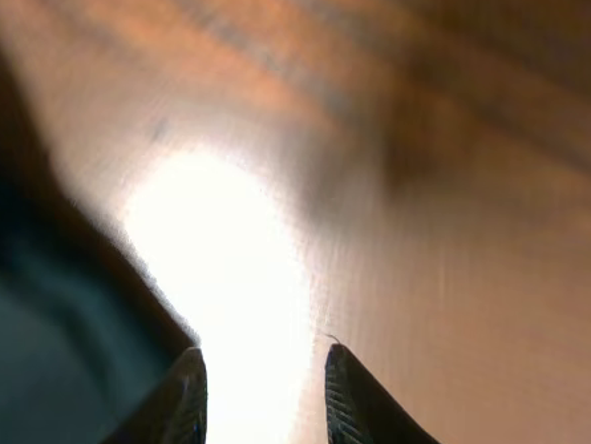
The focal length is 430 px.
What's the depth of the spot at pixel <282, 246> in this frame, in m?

I'd estimate 0.137 metres.

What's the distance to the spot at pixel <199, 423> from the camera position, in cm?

About 8.3 centimetres from the camera.

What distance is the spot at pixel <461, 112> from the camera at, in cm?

11.7 centimetres, roughly.

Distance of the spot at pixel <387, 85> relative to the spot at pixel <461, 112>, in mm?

I'd say 21 millimetres.

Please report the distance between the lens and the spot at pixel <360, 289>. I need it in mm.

The depth is 139 millimetres.

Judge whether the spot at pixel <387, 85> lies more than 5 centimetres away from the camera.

Yes

